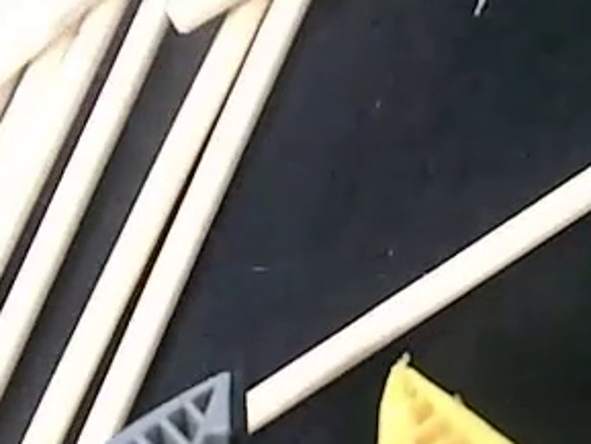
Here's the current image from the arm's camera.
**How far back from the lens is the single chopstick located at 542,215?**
148 mm

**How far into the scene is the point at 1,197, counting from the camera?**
161 mm

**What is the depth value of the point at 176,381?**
153 mm

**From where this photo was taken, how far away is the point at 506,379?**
145 mm

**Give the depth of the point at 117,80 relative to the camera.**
160 mm

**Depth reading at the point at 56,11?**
166 mm

